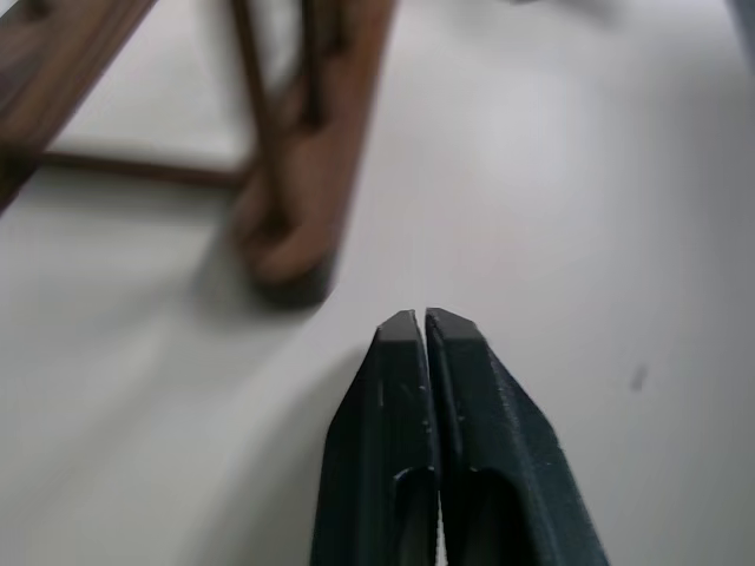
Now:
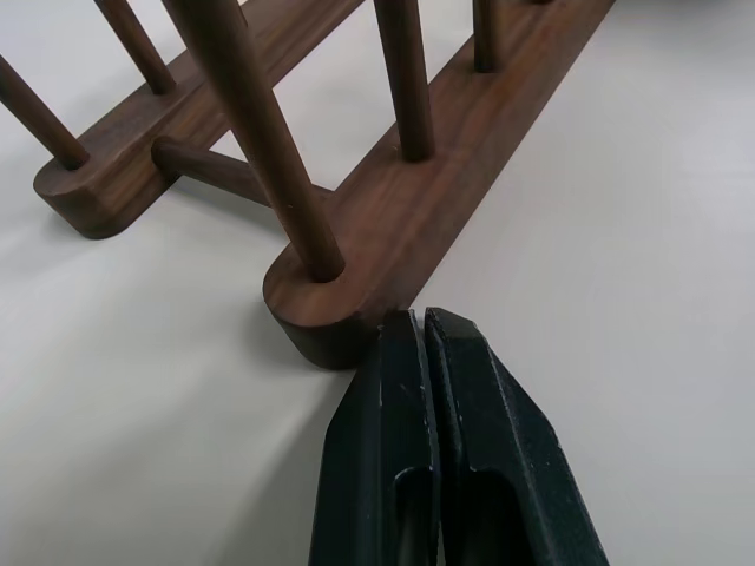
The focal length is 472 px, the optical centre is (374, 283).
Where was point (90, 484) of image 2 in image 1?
out of view
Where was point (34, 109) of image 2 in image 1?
out of view
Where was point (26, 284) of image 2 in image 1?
out of view
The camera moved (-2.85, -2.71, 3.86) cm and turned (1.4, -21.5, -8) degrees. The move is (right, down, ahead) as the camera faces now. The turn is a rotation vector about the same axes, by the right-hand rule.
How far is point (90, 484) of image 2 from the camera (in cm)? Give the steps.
In image 1: out of view, so can't triangulate
Depth by eye ≈ 9.8 cm
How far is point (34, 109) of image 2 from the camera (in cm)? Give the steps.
In image 1: out of view, so can't triangulate
Depth by eye ≈ 12.6 cm
